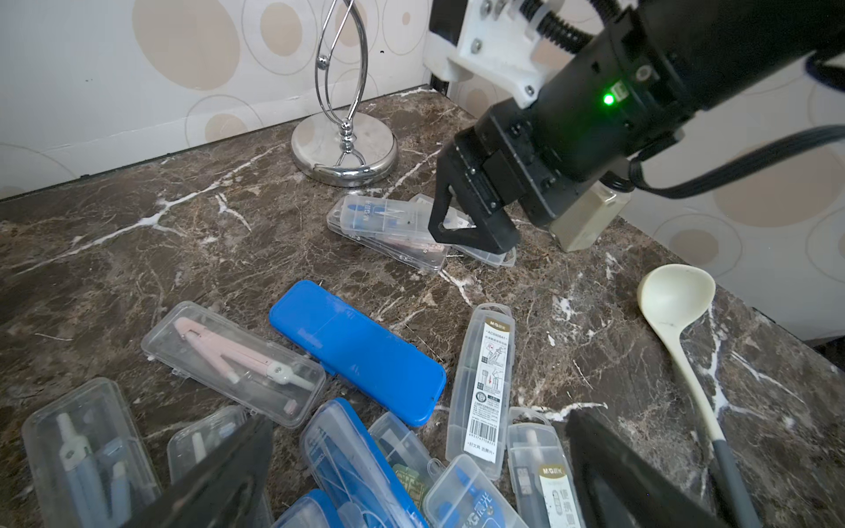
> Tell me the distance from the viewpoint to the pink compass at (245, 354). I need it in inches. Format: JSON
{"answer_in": 9.2}
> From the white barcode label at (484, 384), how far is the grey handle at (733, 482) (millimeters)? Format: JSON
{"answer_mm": 209}
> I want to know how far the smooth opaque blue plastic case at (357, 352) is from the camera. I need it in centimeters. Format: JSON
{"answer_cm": 24.3}
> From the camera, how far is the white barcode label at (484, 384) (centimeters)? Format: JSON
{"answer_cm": 24.3}
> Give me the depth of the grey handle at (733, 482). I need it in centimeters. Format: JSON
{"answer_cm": 23.4}
